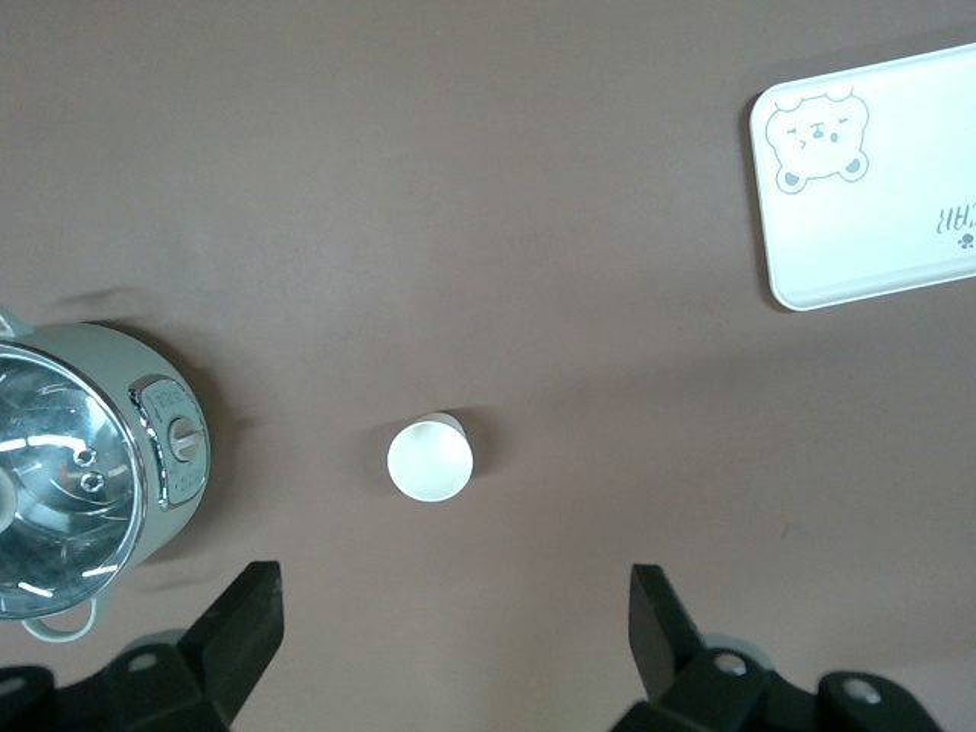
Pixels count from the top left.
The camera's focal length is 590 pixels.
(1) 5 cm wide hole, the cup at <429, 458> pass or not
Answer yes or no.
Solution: No.
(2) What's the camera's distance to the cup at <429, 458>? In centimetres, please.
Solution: 53.2 cm.
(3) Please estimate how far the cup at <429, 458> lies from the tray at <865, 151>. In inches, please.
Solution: 20.5 in.
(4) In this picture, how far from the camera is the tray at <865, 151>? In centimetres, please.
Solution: 58.1 cm.
